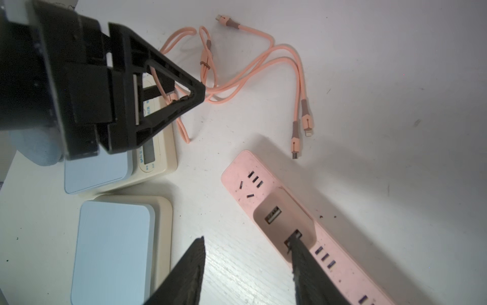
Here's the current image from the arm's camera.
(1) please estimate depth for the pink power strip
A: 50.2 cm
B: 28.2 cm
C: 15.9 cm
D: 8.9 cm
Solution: C: 15.9 cm
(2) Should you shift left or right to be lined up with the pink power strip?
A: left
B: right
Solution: B: right
